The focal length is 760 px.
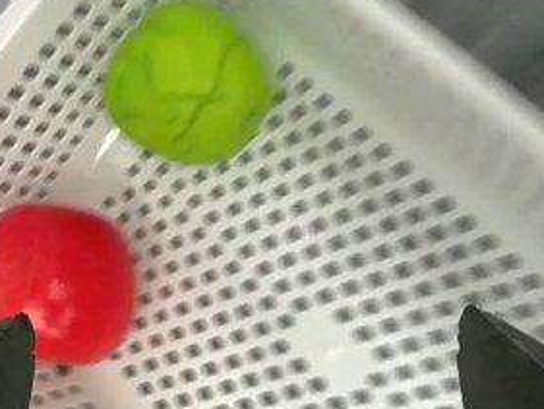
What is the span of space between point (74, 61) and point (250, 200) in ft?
0.330

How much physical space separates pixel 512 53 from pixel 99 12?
0.175 m

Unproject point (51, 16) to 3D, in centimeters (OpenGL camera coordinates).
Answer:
(-9.0, 7.6, -31.0)

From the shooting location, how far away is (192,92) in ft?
0.987

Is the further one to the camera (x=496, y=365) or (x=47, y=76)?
(x=47, y=76)

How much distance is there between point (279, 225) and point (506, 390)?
231mm

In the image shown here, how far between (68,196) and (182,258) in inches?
2.74

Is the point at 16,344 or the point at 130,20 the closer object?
the point at 16,344

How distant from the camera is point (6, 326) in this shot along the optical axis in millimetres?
135

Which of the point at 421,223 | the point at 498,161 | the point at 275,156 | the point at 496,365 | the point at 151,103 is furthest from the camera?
the point at 275,156

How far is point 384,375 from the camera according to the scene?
328 mm

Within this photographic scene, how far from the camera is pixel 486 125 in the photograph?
0.254 m

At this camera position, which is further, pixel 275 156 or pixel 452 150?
pixel 275 156

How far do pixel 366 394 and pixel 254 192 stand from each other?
0.341 ft

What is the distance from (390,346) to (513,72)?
0.416ft

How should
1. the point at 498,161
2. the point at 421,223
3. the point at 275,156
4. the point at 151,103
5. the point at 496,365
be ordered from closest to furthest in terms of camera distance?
the point at 496,365
the point at 498,161
the point at 151,103
the point at 421,223
the point at 275,156

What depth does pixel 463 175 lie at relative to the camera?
1.038 ft

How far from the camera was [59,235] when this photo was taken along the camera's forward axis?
31.4 cm

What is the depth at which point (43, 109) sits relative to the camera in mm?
344

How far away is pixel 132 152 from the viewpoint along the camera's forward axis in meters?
0.376

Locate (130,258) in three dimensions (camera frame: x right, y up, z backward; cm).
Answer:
(-6.5, -2.5, -34.5)

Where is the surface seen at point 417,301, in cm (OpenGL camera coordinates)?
(6.2, -4.2, -32.6)

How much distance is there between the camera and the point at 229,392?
354 millimetres
